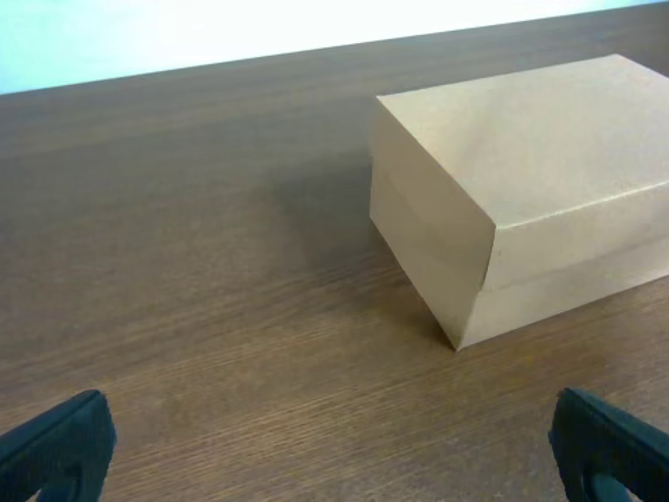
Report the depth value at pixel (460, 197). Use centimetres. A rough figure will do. 22 cm
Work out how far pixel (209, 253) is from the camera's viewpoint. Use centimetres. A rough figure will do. 33 cm
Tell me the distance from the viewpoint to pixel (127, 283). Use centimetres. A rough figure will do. 31 cm
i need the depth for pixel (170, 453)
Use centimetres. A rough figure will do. 23 cm
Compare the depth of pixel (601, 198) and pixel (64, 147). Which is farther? Pixel (64, 147)
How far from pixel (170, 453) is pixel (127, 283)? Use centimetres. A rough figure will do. 13 cm
